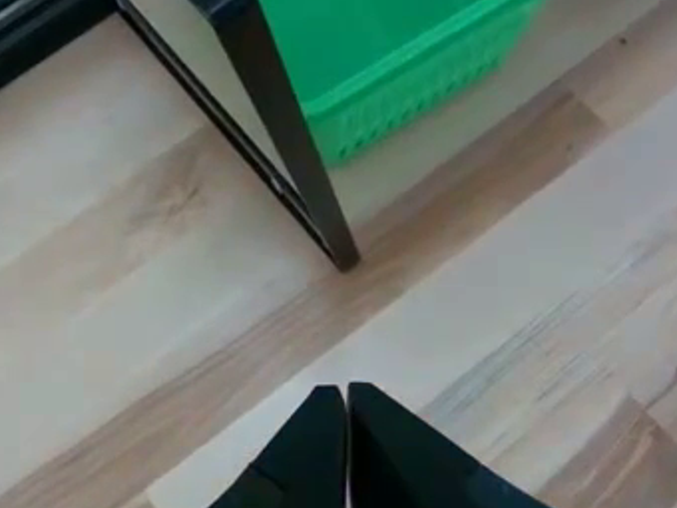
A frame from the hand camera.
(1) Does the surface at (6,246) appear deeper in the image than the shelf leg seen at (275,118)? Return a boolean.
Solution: true
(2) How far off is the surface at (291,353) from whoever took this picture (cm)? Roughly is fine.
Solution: 28
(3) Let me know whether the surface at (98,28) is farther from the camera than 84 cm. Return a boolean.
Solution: false
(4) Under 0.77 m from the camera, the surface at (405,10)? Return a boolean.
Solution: true
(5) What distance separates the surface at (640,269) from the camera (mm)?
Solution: 293
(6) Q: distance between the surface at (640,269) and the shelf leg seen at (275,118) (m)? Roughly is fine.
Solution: 0.20
